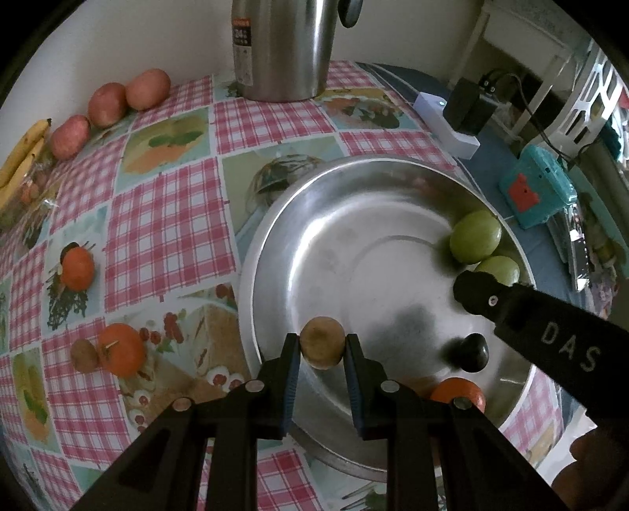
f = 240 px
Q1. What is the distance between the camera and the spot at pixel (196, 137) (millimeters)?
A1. 204 millimeters

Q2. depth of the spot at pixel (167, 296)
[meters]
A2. 0.148 meters

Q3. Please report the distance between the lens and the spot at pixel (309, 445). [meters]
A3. 0.100 meters

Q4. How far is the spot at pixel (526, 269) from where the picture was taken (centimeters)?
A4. 15.4 centimeters

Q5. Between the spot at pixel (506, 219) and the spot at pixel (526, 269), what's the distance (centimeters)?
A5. 9.4 centimeters

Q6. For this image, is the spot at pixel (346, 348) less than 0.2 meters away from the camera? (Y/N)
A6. Y

